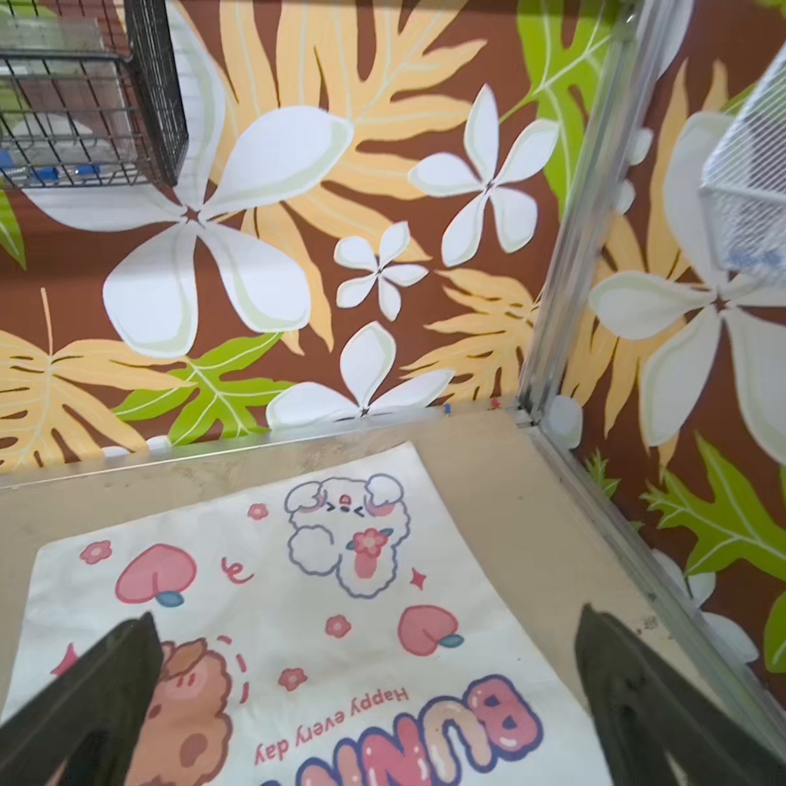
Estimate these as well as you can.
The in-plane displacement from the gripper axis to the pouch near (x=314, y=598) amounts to 4.0 cm left and 20.1 cm down.
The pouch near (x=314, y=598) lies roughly 27.2 cm from the fingertips.
